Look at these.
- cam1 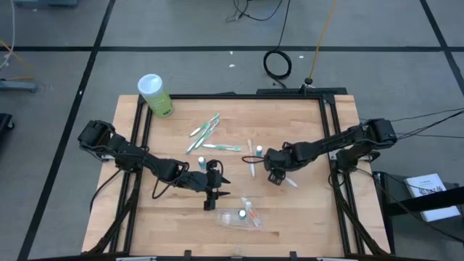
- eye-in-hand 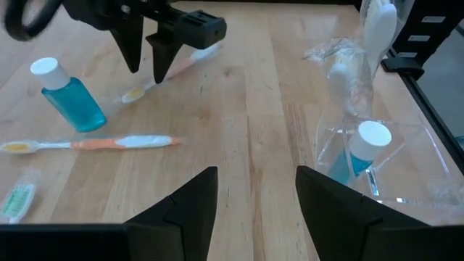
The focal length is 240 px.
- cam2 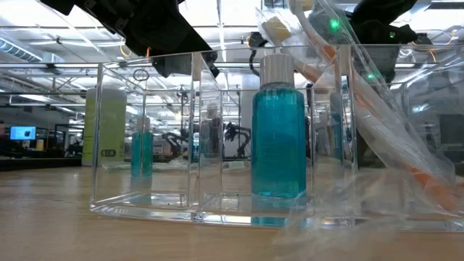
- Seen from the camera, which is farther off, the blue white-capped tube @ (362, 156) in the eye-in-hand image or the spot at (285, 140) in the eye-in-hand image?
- In terms of distance to the camera, between the blue white-capped tube @ (362, 156) in the eye-in-hand image and the spot at (285, 140) in the eye-in-hand image the larger belongs to the spot at (285, 140) in the eye-in-hand image.
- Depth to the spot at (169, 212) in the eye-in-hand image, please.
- In camera coordinates, the spot at (169, 212) in the eye-in-hand image has a depth of 6.4 centimetres.
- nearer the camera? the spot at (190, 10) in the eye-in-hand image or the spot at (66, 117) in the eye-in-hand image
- In the depth comparison of the spot at (190, 10) in the eye-in-hand image and the spot at (66, 117) in the eye-in-hand image, the closer one is the spot at (66, 117) in the eye-in-hand image.
